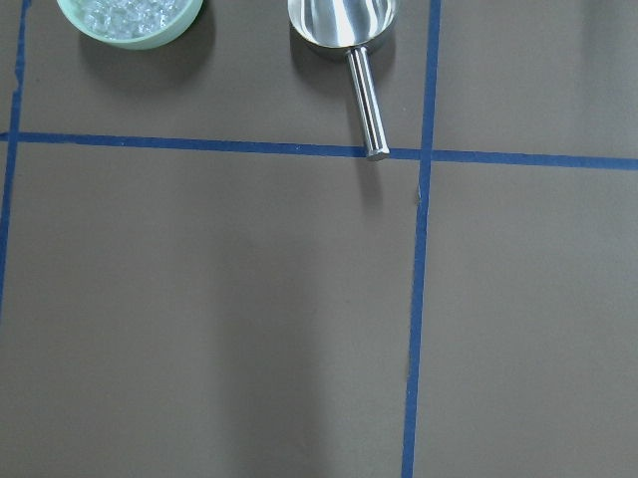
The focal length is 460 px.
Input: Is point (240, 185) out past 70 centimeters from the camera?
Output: no
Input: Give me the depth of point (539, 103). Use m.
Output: 0.416 meters
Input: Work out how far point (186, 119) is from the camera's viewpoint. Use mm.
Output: 439 millimeters
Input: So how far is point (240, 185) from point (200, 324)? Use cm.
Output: 13.5 centimeters
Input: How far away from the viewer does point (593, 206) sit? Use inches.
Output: 16.1 inches
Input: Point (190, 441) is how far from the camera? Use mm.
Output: 426 millimeters
